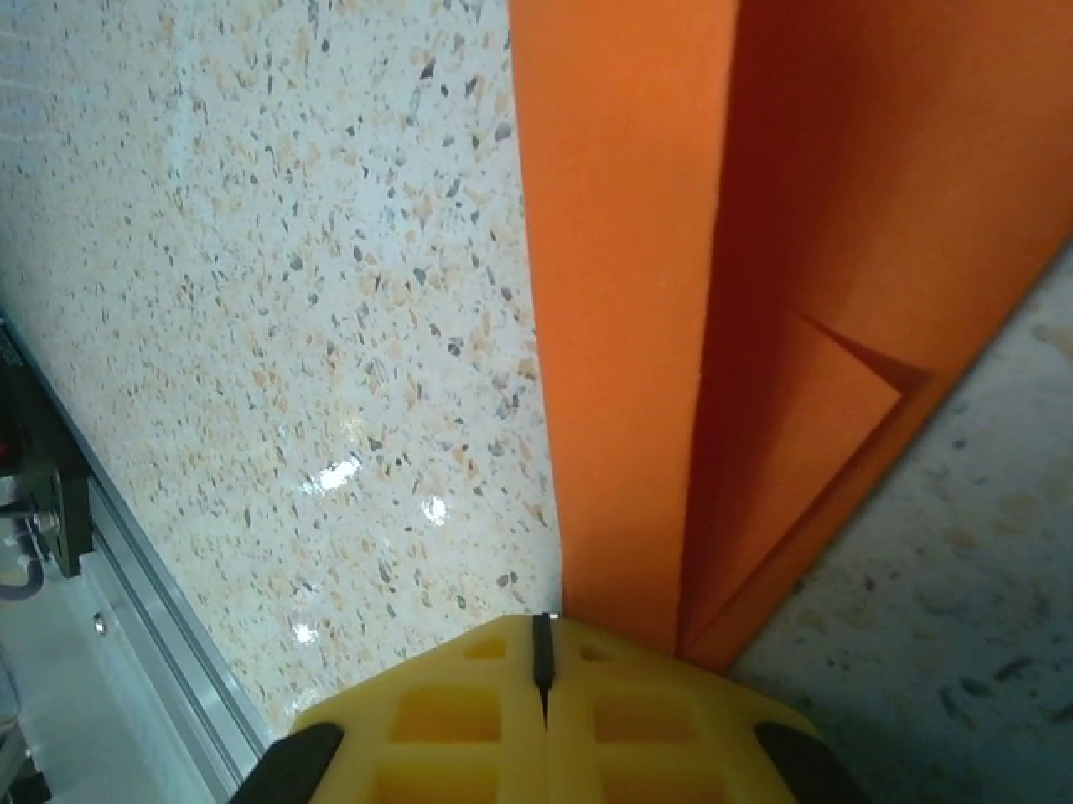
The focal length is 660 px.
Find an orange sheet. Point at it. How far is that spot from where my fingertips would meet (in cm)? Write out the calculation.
Where the fingertips would meet: pixel (548, 652), depth ≈ 9.3 cm
Orange sheet: pixel (783, 242), depth ≈ 5.8 cm
Ahead = object depth − fingertip depth = 5.8 − 9.3 = -3.5 cm
Right of the fingertips ≈ 2.0 cm
Down from the fingertips ≈ -5.0 cm
Distance = √(ahead² + right² + down²) = √((-3.5)² + 2.0² + (-5.0)²) = 6.4 cm
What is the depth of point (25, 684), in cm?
55.2
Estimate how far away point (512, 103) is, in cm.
8.1
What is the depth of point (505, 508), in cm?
9.7
